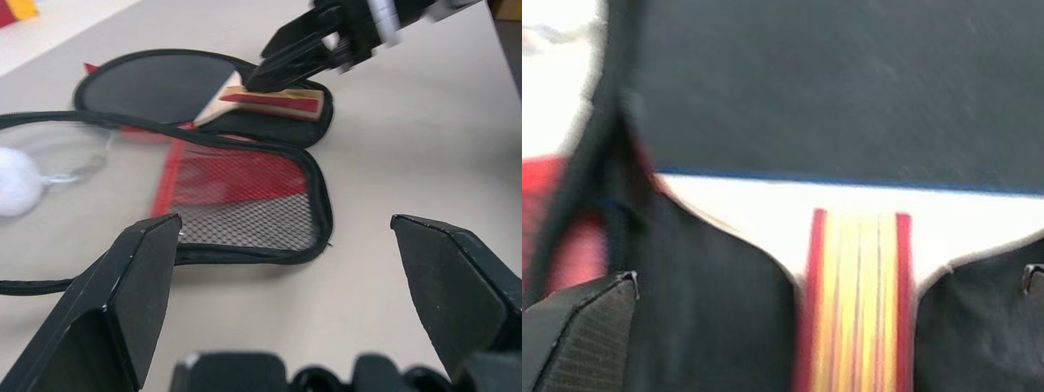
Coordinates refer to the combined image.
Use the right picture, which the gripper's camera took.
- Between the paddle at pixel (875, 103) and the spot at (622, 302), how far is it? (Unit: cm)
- Straight line: 11.0 centimeters.
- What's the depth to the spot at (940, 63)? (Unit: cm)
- 18.6 centimeters.
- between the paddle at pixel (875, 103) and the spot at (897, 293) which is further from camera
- I'd go with the paddle at pixel (875, 103).
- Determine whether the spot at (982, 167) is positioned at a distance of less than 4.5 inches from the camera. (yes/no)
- no
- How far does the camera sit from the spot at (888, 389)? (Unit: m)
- The spot at (888, 389) sits about 0.131 meters away.
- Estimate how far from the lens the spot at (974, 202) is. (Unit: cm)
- Approximately 16.3 centimeters.
